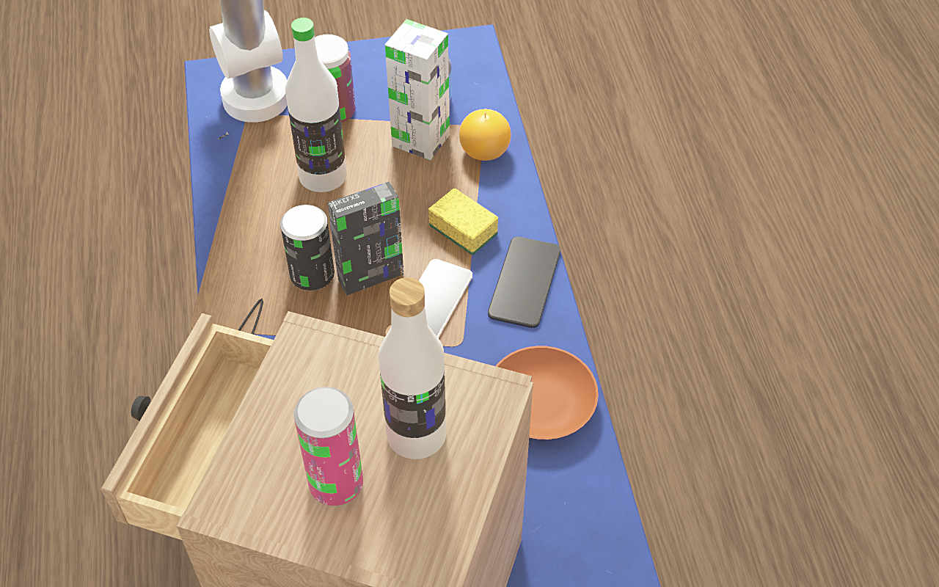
| farther of the can at <329, 445> and pixel <534, 486> | Pixel <534, 486> |
| range pixel <356, 264> to pixel <315, 174> | 0.2 m |
| depth at the box at <367, 237> | 1.7 m |
